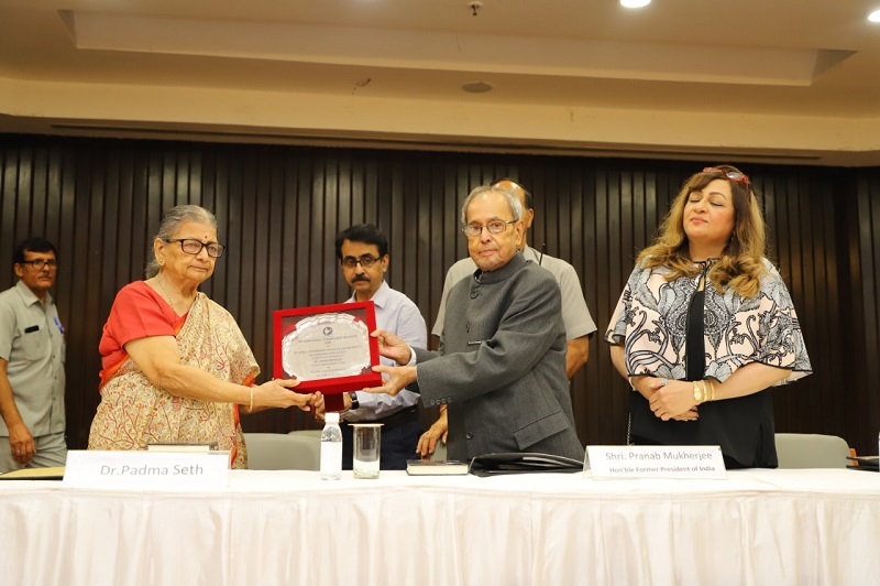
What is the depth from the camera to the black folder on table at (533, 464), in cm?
216.6
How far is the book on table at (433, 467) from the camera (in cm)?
200.2
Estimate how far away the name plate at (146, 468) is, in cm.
185.7
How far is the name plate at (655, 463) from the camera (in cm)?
199.3
